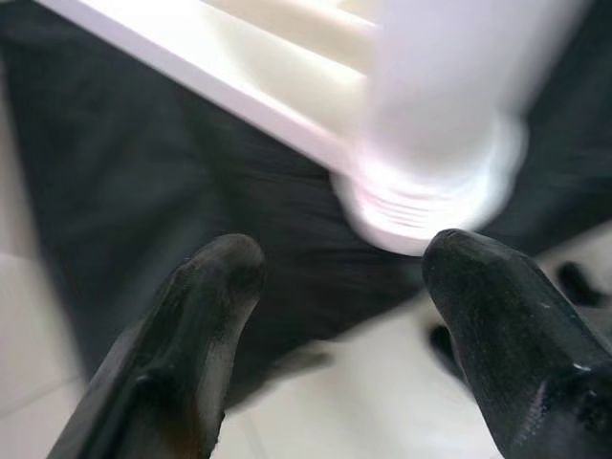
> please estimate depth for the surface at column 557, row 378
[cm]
I'd estimate 5.6 cm.
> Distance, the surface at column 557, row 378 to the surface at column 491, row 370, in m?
It's about 0.015 m.
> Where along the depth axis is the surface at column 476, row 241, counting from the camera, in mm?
85 mm or so.
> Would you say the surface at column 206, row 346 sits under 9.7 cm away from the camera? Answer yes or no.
Yes
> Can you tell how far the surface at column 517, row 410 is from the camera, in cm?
Somewhere near 6.3 cm.
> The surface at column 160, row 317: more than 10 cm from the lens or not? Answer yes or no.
No
